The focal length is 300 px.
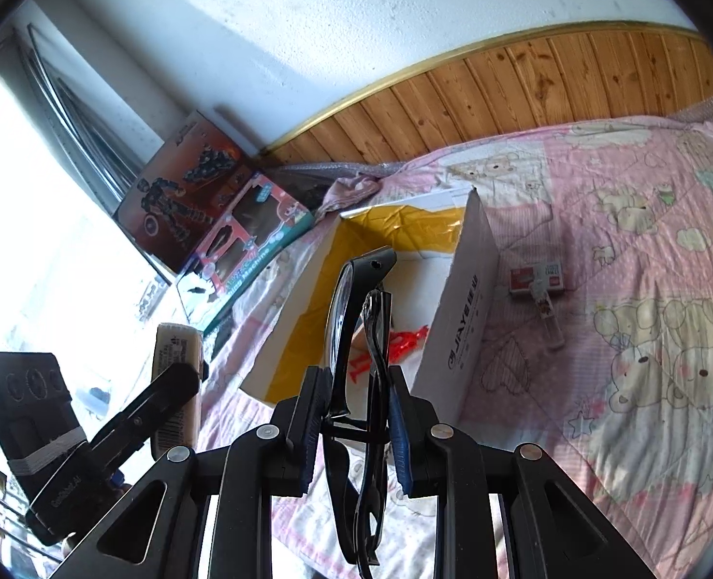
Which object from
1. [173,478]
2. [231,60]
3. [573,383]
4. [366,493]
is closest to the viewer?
[173,478]

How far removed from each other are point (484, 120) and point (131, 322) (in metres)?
5.476

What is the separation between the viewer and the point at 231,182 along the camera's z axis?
84.0 centimetres

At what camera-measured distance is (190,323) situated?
73.8cm

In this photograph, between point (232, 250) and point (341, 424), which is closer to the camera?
point (341, 424)

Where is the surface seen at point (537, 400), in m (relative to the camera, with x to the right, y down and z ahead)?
(0.182, 0.109, 0.245)

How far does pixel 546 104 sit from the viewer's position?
16.98 inches

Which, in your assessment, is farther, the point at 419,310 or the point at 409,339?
the point at 419,310

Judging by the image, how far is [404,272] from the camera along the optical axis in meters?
0.478

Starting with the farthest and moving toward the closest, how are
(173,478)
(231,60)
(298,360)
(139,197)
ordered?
(139,197), (231,60), (298,360), (173,478)

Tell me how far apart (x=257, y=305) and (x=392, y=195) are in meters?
0.401

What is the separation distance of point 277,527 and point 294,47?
3.065 feet

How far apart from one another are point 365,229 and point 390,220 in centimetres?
5.3

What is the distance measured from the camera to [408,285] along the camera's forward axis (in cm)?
45.7

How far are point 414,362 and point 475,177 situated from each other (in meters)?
0.391

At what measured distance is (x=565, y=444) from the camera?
0.652ft

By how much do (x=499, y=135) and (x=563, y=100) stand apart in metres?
0.181

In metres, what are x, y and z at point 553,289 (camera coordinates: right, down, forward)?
(0.230, -0.002, 0.295)

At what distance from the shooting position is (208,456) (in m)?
0.069

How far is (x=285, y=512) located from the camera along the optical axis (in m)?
0.306

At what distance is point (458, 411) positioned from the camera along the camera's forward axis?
27.7 centimetres

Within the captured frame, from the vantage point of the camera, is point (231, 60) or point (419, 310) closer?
point (419, 310)

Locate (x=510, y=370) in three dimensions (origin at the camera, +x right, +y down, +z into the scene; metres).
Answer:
(0.165, 0.086, 0.281)
